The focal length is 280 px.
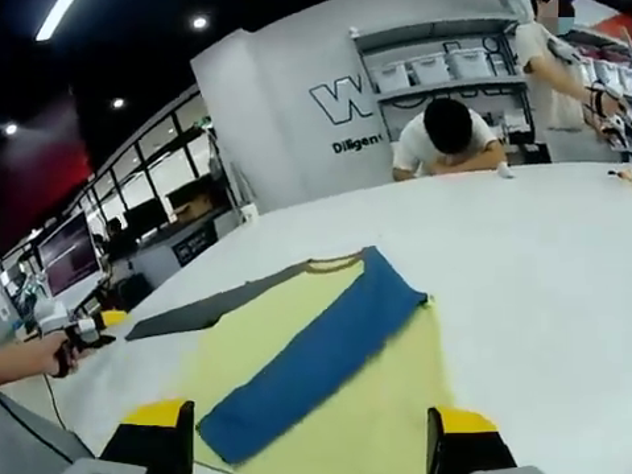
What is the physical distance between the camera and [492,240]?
435 mm

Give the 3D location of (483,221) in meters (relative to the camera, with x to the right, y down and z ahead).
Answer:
(0.369, -0.047, 0.538)

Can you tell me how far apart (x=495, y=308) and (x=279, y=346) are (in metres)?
0.299

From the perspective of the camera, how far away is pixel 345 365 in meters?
0.285

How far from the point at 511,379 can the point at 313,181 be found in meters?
2.790

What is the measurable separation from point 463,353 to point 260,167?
2.911m

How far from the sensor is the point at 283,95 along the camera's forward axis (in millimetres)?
2640

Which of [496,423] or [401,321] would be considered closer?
[496,423]

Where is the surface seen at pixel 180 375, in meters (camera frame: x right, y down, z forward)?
(-0.231, 0.229, 0.389)

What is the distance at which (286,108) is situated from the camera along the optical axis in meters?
2.683

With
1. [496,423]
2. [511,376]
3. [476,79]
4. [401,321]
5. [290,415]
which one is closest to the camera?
[496,423]

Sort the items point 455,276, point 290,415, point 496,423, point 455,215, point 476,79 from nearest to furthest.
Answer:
point 496,423, point 290,415, point 455,276, point 455,215, point 476,79

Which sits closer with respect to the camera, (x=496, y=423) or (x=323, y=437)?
(x=496, y=423)

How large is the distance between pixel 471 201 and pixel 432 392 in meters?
0.637

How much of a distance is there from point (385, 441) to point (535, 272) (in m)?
0.302

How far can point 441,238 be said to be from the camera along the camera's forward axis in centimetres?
53.7

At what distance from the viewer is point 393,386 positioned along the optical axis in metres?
0.235

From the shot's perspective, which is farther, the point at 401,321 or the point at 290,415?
the point at 401,321

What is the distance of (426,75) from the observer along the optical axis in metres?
1.801

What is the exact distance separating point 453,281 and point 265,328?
0.310m

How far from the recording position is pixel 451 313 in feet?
1.003

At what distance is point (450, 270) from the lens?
1.330 feet

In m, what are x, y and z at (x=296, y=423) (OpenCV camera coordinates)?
(-0.017, 0.179, 0.227)
